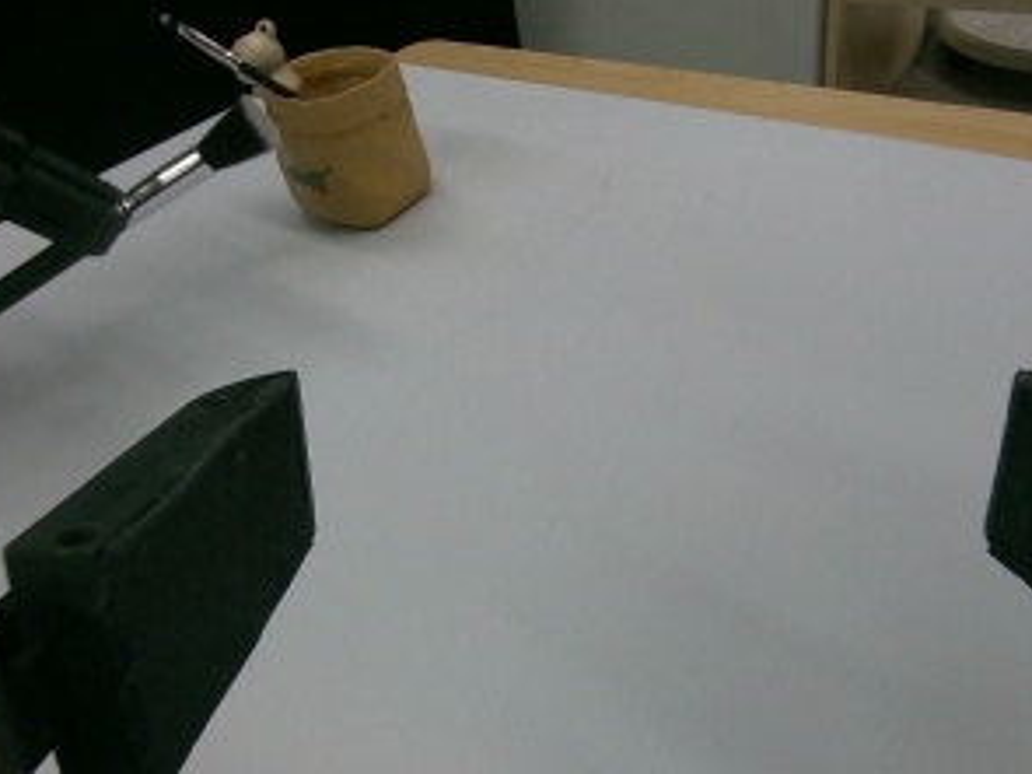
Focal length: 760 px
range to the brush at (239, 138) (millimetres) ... 326
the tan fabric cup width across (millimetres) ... 77
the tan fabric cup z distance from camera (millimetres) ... 393
